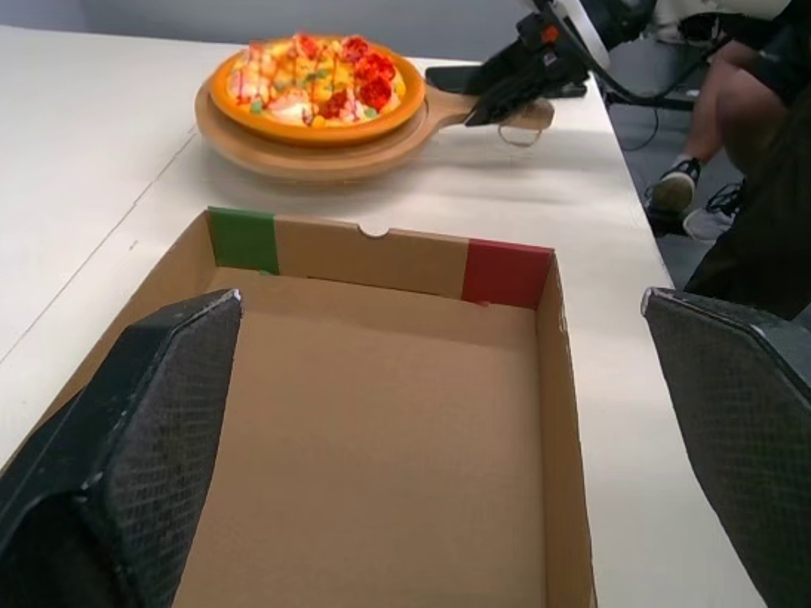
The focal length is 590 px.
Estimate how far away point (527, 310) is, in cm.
36.0
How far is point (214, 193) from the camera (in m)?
0.444
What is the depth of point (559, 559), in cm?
22.9
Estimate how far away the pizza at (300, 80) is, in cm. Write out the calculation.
True size ≈ 13.5 cm
Edges: (229, 80), (404, 80)
Apparent size = 404 − 229 = 175 px
Distance = focal length × true size ÷ apparent size = 590 × 13.5 ÷ 175 = 45.5 cm
